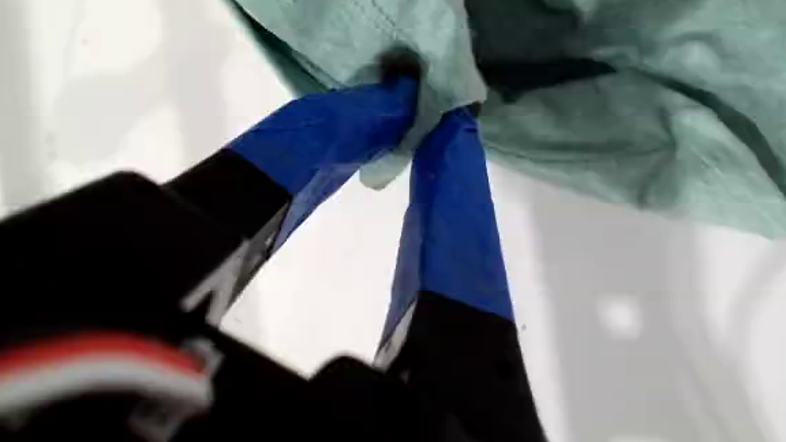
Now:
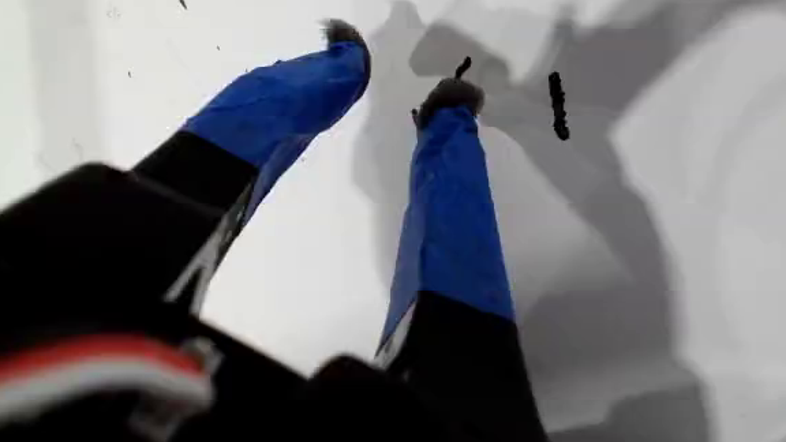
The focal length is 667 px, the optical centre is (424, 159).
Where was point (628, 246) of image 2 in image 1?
out of view
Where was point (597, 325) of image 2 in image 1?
out of view
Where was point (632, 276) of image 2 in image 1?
out of view
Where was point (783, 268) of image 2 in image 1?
out of view
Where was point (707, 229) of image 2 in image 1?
out of view
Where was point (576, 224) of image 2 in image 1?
out of view
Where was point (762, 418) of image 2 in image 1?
out of view
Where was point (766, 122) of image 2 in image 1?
out of view
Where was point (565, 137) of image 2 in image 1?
out of view
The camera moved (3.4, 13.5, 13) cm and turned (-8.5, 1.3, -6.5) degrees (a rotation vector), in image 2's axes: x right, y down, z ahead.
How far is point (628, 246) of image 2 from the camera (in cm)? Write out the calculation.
Match in image 1: out of view, so can't triangulate
Depth by eye ≈ 17.8 cm
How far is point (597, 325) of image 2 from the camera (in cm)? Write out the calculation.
Match in image 1: out of view, so can't triangulate
Depth by eye ≈ 18.8 cm
